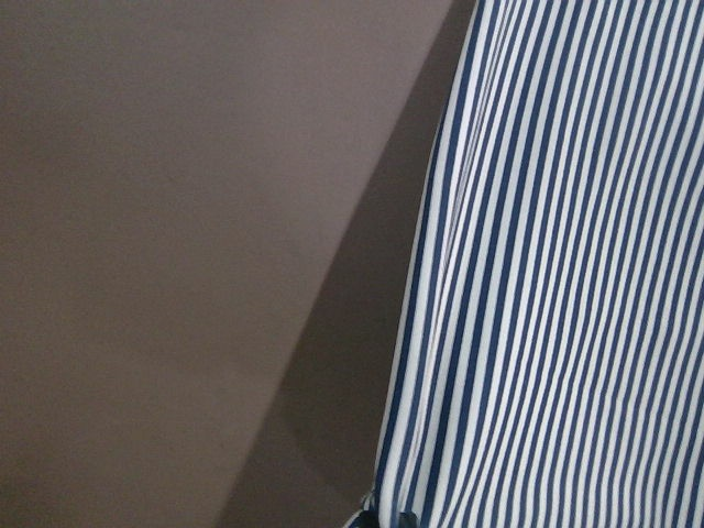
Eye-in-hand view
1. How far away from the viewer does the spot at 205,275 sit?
24.6 centimetres
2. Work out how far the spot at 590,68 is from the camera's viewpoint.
25.3 centimetres
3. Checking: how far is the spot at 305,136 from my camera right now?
24.7 centimetres
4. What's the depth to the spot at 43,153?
24.0 centimetres
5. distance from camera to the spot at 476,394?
23.6 centimetres
